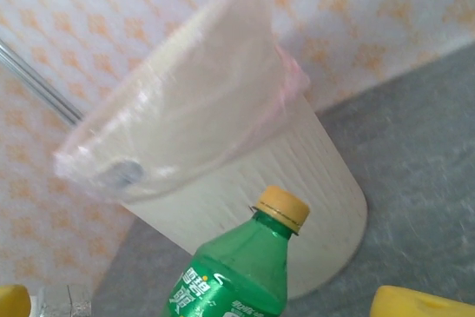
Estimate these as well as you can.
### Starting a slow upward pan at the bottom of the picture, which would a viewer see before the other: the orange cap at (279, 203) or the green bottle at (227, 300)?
the green bottle

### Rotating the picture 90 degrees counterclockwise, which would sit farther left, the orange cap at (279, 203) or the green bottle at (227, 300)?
the orange cap

